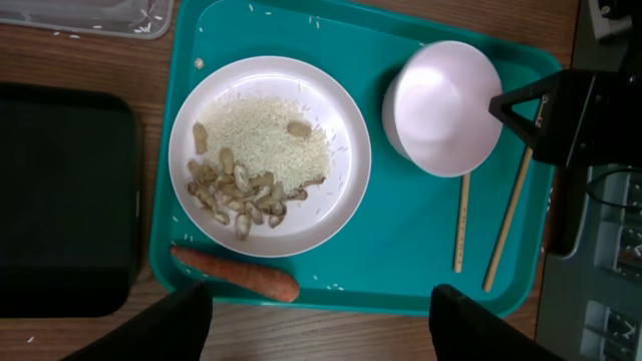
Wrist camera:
Q: how far are the fingertips from the teal tray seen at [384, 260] (centimetres)? 27.0 cm.
how much do i slide the jaws over and up or down so they're lined up on the round plate seen at [279, 76]
Give it in centimetres. Left 4.0 cm, up 2.6 cm.
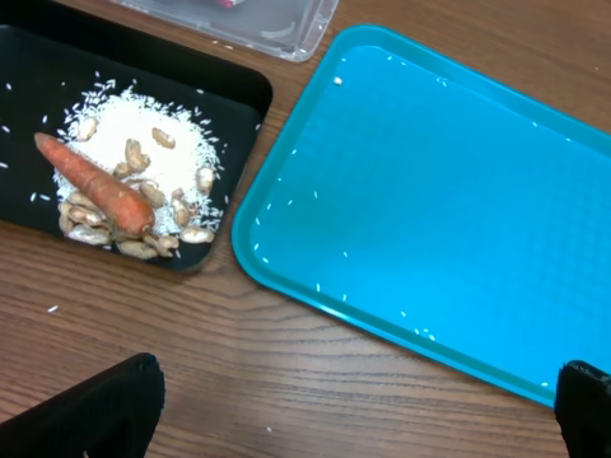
Q: how far are the fingertips from the black tray seen at [33, 45] (centimetres)? 43.9 cm.
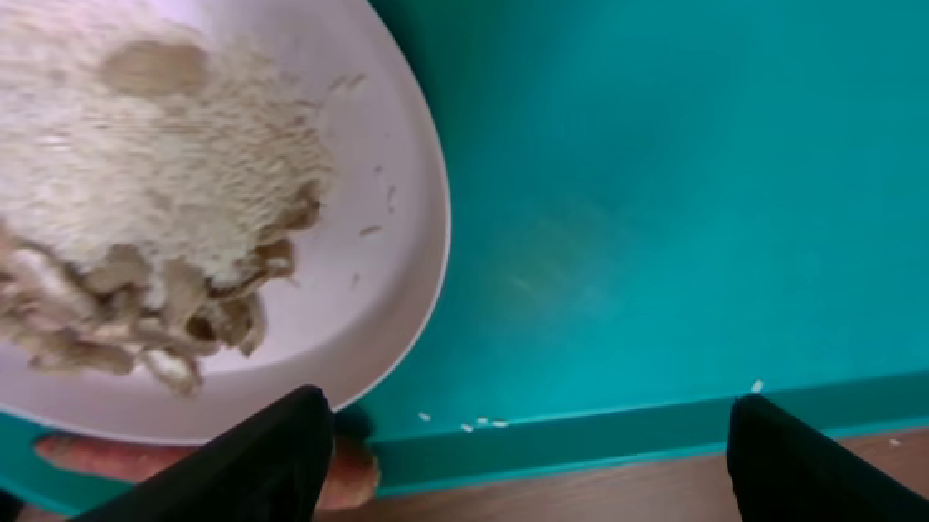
Q: how far are the fingertips from the teal tray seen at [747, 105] (centimetres)? 12.1 cm.
